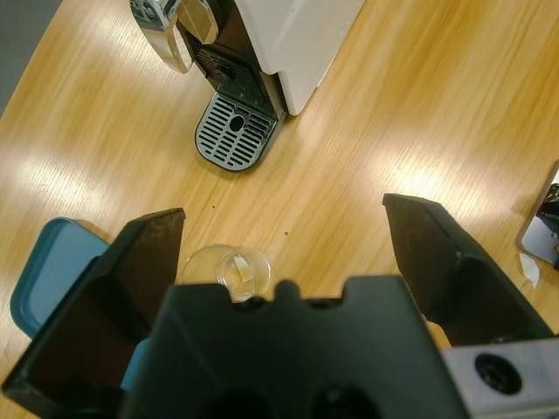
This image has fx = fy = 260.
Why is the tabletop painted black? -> The tabletop isn't black; it has a light, yellowish wood-grain look.
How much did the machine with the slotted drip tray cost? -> Can't tell from the photo.
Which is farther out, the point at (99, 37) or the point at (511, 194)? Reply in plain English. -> Between the point at (99, 37) and the point at (511, 194), the more distant from the lens is the point at (99, 37).
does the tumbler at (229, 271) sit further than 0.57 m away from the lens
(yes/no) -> No.
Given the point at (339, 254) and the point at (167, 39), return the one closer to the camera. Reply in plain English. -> Of the point at (167, 39) and the point at (339, 254), the one nearer the lens is the point at (167, 39).
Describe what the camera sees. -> The camera looks down at a light wood-grain table, with dark gripper jaws along the bottom of the view. A clear round glass and a blue tray are partly hidden by the gripper, and a white and black machine with a slotted drip tray stands at the top. Part of a shiny metallic object shows at the right edge, near a small white scrap.
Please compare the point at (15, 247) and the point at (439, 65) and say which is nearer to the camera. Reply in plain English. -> Out of the point at (15, 247) and the point at (439, 65), closest to the camera is the point at (439, 65).
